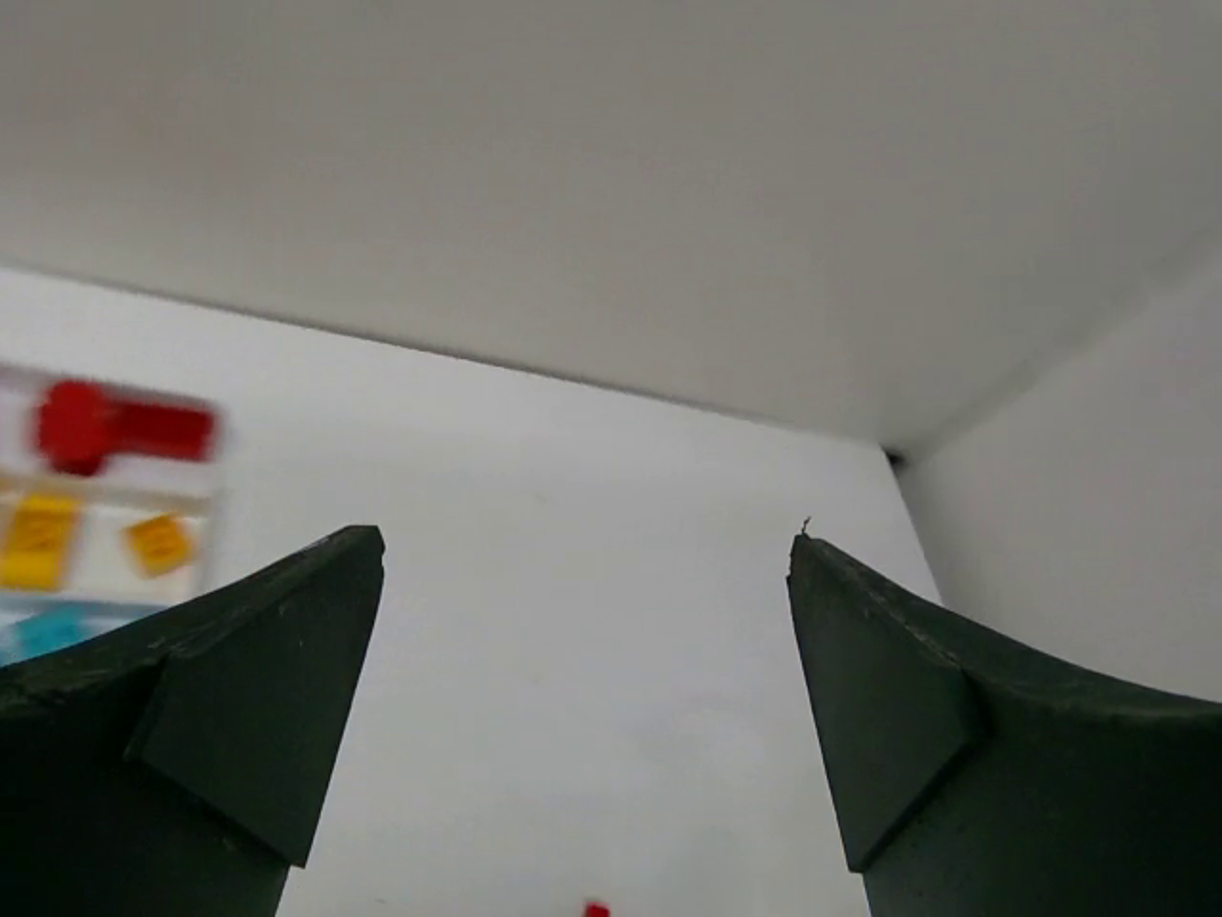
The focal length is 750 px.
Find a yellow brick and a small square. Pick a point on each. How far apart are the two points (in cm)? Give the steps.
Yellow brick: at (41, 530), depth ~ 45.7 cm
Small square: at (159, 539), depth ~ 48.8 cm
Difference across the image ~ 5.5 cm
Depth difference = 48.8 - 45.7 = 3.1 cm
Distance = sqrt(difference across the image**2 + depth difference**2) = sqrt(5.5**2 + 3.1**2) = 6.3 cm
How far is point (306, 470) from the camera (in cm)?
58.7
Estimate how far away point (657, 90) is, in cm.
50.9
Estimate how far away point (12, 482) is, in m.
0.459
